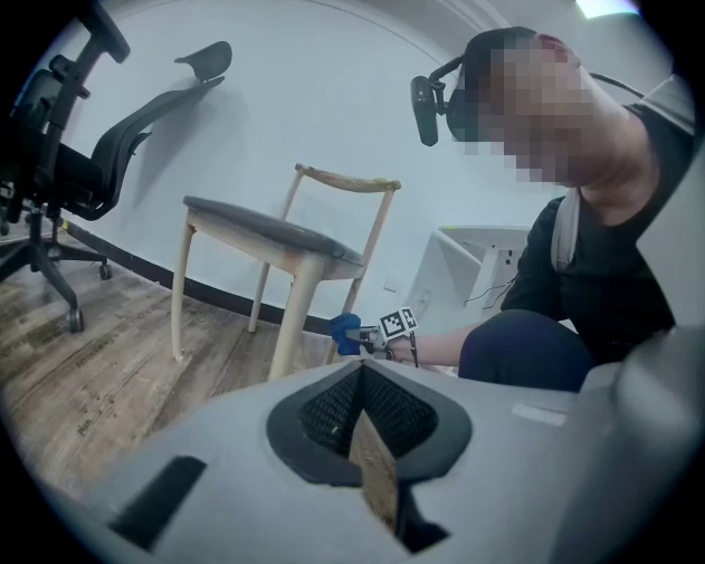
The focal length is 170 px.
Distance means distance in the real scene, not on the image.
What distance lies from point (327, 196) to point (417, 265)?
0.604 m

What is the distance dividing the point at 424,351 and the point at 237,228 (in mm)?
456

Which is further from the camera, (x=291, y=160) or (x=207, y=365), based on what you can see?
(x=291, y=160)

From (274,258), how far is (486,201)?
147.5 cm

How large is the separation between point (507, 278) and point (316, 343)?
3.307ft

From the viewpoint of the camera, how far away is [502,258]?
0.622 m

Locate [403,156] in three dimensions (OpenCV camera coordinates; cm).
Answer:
(27.3, -67.2, 75.7)

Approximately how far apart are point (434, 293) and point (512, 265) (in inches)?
18.89

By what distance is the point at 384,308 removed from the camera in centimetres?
92.5

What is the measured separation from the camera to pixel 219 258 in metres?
0.627

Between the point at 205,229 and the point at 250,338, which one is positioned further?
the point at 250,338

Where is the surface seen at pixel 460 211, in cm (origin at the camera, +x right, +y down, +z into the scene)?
(70.5, -46.0, 93.6)

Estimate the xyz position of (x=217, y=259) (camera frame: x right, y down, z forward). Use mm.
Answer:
(-593, -97, 624)

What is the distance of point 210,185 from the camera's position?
1.785 feet

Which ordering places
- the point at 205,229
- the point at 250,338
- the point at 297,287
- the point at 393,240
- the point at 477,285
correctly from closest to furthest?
the point at 297,287 → the point at 205,229 → the point at 250,338 → the point at 477,285 → the point at 393,240

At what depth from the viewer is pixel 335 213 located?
73.5 cm

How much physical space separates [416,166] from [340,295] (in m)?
0.815

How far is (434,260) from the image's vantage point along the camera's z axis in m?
0.951

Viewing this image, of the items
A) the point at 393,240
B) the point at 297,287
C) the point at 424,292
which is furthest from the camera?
the point at 424,292

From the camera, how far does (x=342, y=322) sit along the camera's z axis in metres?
0.485

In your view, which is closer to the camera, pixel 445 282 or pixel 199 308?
pixel 199 308

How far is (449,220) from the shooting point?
0.924m

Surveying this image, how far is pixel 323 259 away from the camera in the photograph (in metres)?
0.198
